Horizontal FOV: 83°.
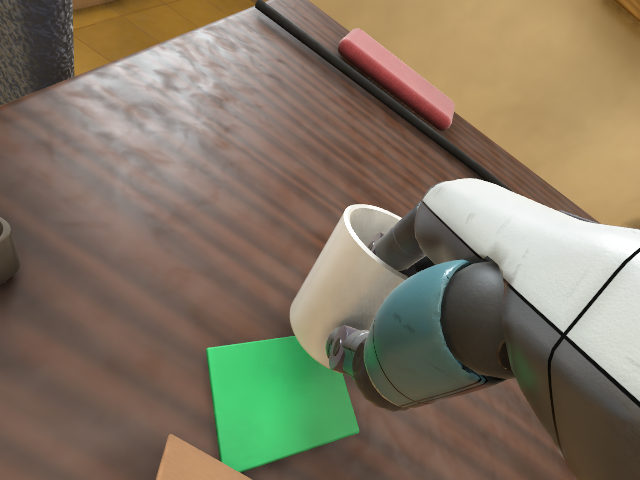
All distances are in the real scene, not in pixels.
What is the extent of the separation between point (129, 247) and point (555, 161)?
2.730 m

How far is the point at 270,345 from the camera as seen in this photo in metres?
0.275

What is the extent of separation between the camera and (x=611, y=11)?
1806 millimetres

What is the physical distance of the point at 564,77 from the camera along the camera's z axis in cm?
204.5

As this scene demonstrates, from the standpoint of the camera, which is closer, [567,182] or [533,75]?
[533,75]

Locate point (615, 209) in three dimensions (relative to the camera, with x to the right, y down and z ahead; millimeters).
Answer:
(1995, -206, 2419)

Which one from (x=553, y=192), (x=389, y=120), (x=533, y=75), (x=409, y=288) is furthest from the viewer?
(x=533, y=75)

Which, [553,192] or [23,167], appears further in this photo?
[553,192]

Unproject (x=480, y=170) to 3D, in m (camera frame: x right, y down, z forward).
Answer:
(0.277, -0.120, 0.619)

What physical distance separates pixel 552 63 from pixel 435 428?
2398mm

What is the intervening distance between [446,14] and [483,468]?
92.57 inches

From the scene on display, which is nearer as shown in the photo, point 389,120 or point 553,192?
point 389,120

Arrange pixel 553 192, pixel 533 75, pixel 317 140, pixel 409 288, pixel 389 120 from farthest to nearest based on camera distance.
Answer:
pixel 533 75
pixel 553 192
pixel 389 120
pixel 317 140
pixel 409 288

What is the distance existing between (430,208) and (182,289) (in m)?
0.203

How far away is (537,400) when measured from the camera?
0.243 ft

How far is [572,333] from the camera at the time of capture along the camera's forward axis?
2.64 inches

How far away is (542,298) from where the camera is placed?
75mm

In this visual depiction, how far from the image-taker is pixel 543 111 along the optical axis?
2189 mm

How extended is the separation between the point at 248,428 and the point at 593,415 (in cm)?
22.0

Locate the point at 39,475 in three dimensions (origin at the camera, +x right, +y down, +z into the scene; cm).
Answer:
(-14.3, 12.0, 18.2)

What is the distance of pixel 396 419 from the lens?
295 mm

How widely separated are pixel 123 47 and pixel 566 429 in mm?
1860

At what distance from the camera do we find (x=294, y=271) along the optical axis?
1.080 ft
